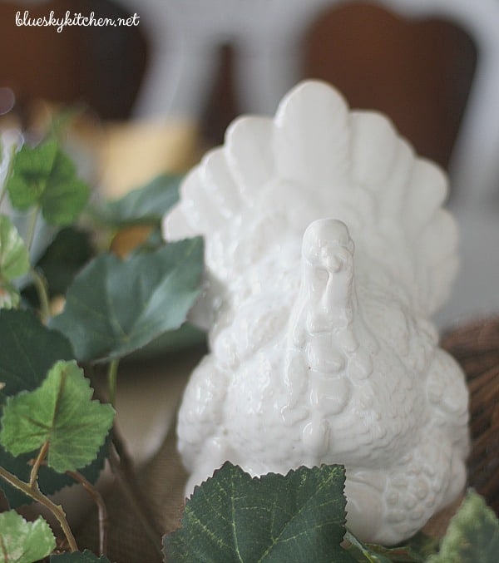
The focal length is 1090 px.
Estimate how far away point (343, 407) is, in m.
0.459
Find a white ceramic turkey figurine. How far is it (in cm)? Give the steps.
Position in the image: (327, 311)
Edges: (287, 95), (370, 540)
Apparent size = sqrt((370 - 287)^2 + (540 - 95)^2) = 453 px
Real size: about 20.5 cm
Distance from the camera = focal length * real size / apparent size = 1090 * 20.5 / 453 = 49.3 cm
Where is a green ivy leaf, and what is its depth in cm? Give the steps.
Position in the image: (263, 519)
Edges: (165, 537), (344, 509)
Apparent size = sqrt((344 - 165)^2 + (537 - 509)^2) = 181 px
Real size: about 7.2 cm
Distance from the camera = focal length * real size / apparent size = 1090 * 7.2 / 181 = 43.4 cm
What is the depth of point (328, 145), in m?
0.539
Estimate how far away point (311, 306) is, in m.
0.463
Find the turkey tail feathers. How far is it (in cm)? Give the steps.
Position in the image: (326, 188)
Edges: (204, 158), (456, 228)
Apparent size = sqrt((456 - 204)^2 + (228 - 158)^2) = 262 px
Real size: about 12.9 cm
Distance from the camera = focal length * real size / apparent size = 1090 * 12.9 / 262 = 53.7 cm
